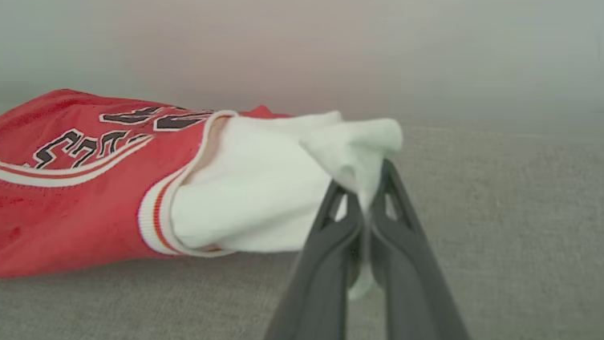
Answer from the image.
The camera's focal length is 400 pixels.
**Question:** how far away is the point at (160,335) from the point at (469,295)
a: 159 mm
b: 84 mm
**Answer:** a: 159 mm

**Question:** What distance separates the point at (489,184) from the camera?
a: 418 mm
b: 235 mm
**Answer:** b: 235 mm

**Question:** Now find how far the point at (481,246) is from the point at (136,87).
a: 182 mm
b: 462 mm
c: 290 mm
**Answer:** b: 462 mm

